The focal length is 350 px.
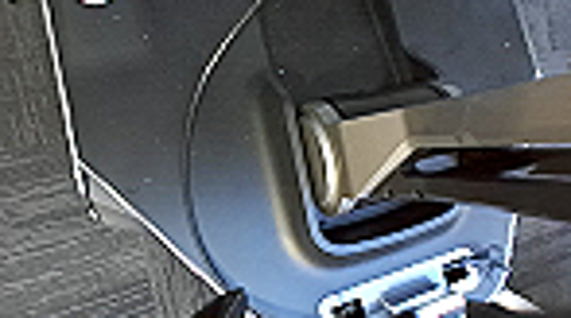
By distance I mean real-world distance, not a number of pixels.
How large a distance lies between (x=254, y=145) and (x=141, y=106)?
12.9 centimetres

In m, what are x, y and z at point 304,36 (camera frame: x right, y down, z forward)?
(0.027, -0.168, 0.478)

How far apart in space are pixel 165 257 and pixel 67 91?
396 mm

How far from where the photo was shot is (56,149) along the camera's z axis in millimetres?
599

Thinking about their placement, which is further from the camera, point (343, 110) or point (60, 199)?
point (60, 199)

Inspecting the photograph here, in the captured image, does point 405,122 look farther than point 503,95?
Yes

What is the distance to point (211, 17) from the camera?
1.356ft

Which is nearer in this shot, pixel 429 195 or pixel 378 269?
pixel 429 195

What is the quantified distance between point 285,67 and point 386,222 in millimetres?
243

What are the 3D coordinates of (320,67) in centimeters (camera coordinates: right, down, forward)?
(4.7, -12.4, 47.3)

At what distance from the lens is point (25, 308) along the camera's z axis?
0.590 meters

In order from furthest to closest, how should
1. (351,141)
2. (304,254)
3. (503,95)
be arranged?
(304,254) > (351,141) > (503,95)

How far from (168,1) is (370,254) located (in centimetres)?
38.5

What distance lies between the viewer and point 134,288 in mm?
640

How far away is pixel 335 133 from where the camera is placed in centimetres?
32.8

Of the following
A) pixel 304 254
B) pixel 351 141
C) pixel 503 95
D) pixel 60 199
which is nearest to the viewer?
pixel 503 95

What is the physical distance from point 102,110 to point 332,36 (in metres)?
0.309

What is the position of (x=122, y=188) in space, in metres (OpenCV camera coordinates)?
(-0.170, 0.030, 0.363)

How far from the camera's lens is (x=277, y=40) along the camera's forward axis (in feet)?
1.528

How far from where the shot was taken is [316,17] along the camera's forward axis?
0.490m

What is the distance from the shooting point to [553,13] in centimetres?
94.1

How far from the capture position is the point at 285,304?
40.0 cm

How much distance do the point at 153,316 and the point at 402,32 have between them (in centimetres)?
64.7
